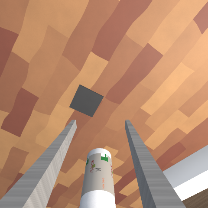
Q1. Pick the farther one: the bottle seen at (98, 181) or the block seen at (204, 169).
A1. The block is the more distant one.

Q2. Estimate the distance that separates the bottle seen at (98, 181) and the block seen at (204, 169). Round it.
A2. Approximately 24 centimetres.

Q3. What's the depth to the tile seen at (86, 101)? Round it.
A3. Somewhere near 22 centimetres.

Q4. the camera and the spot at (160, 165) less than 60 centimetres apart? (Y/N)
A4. Y

